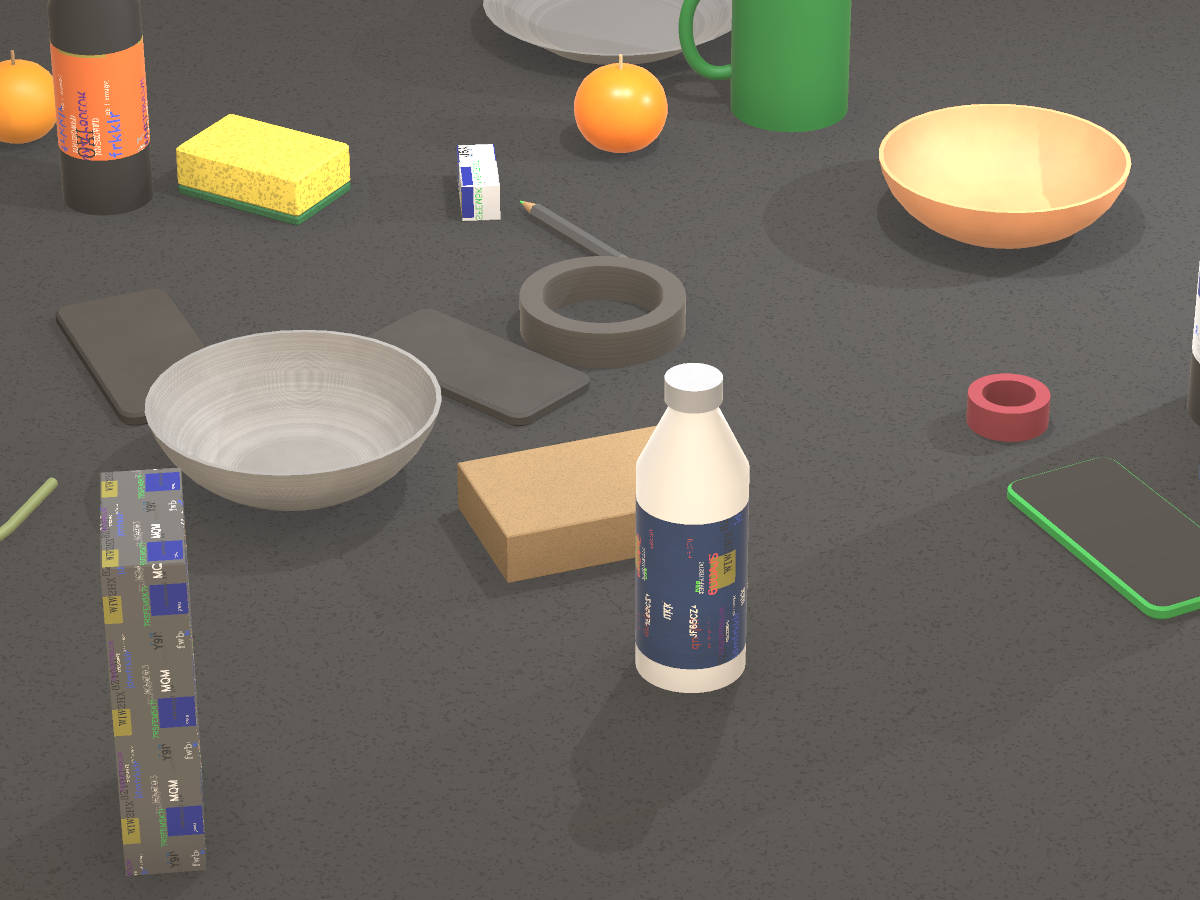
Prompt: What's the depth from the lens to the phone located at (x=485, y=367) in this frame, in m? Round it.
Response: Around 2.2m.

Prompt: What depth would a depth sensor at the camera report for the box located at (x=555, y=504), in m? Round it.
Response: It's about 2.1m away.

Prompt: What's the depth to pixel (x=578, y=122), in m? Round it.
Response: Looks like 2.5m.

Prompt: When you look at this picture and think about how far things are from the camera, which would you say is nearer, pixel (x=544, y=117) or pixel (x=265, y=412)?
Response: It's pixel (x=265, y=412).

